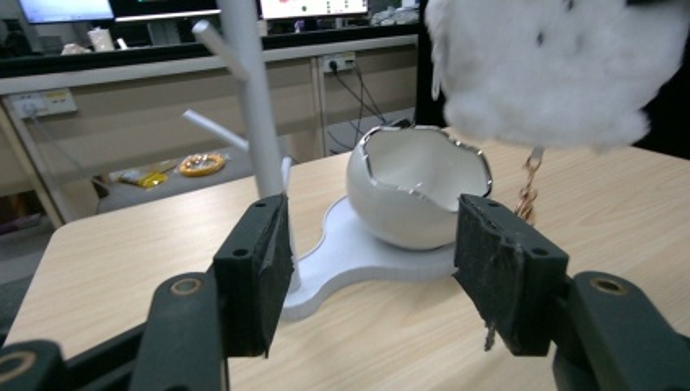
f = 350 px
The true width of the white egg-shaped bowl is 13.0 centimetres.
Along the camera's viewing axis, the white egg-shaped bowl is 37.1 centimetres out.
